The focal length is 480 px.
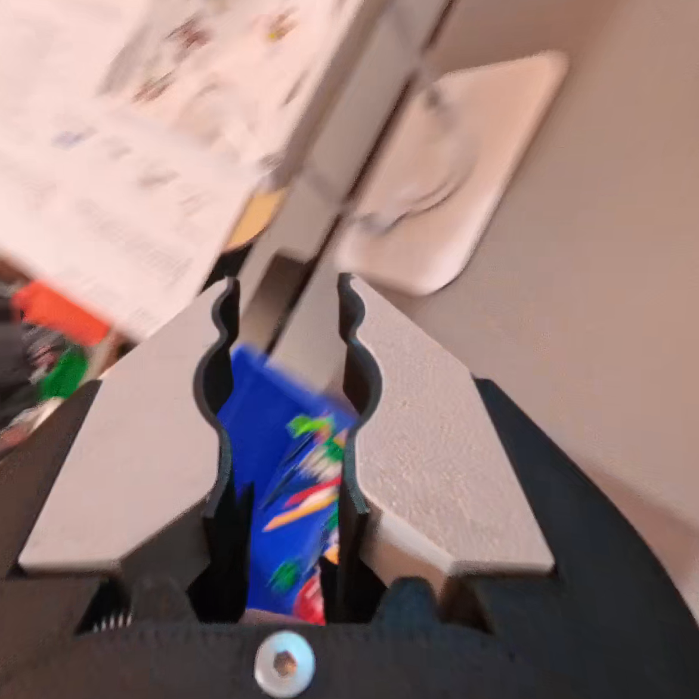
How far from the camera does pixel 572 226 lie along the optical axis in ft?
1.16

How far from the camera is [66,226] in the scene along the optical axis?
34.8 cm

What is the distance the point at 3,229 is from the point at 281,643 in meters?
0.43

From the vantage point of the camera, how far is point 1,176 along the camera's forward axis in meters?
0.35

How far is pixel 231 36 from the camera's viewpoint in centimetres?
33.1

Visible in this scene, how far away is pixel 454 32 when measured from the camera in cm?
52.6

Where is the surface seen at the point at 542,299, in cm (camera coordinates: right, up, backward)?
(12.9, 3.7, -35.1)

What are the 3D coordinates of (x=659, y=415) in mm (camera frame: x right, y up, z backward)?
(161, -33, -282)

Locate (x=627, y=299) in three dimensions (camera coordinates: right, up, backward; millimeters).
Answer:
(163, 32, -313)

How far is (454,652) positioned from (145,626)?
0.03 metres

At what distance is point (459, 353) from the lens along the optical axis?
1.251ft

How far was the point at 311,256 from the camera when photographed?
0.57m

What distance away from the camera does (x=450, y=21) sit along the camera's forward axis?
1.765 feet

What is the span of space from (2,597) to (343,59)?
0.36 meters

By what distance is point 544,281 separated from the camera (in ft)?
1.16
